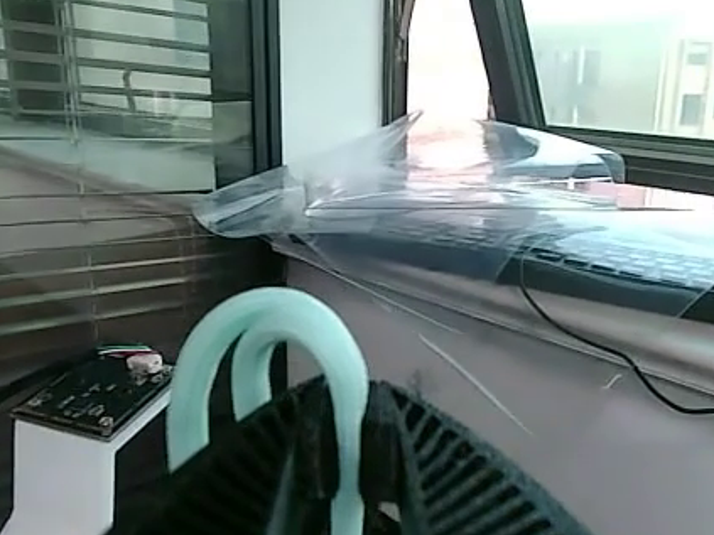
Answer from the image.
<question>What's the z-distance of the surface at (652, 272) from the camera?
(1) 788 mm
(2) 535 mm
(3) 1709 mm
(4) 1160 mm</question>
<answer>2</answer>
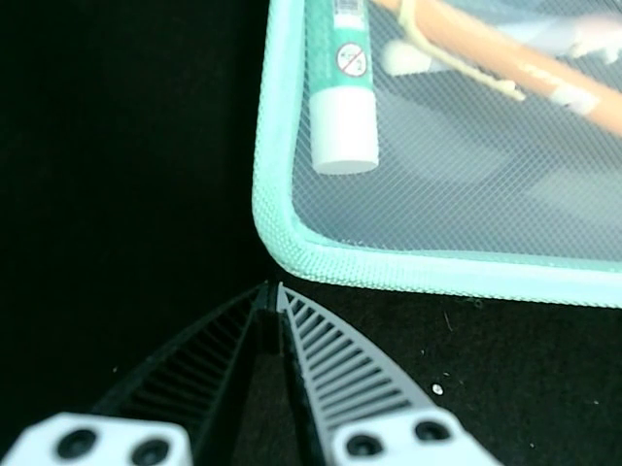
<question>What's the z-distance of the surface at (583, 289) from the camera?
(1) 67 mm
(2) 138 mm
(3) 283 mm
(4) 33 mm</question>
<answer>2</answer>
